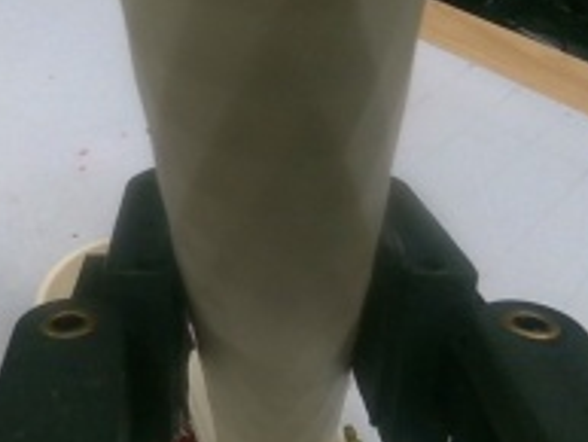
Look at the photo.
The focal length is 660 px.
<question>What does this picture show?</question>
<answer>A pale, tapered object is held upright between the two dark jaws of a gripper, above a whitish surface.</answer>
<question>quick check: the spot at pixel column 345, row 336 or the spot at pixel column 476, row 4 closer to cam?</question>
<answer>The spot at pixel column 345, row 336</answer>
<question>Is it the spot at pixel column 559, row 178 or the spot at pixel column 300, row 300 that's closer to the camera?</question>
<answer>The spot at pixel column 300, row 300</answer>
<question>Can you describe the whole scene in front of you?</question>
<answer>My two dark gripper jaws, each with a brass-coloured ring, are on either side of a large pale object that narrows toward the bottom of the view. Behind it is a whitish surface with a few small reddish specks, and part of a round cream-coloured item shows behind the left jaw. A light wooden strip with a dark area beyond it crosses the top right corner.</answer>
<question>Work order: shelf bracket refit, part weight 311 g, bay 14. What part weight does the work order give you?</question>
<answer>311 g</answer>
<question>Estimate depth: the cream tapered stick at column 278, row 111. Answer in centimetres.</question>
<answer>5.6 cm</answer>
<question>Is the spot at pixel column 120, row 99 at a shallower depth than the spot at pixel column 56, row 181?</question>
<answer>No</answer>
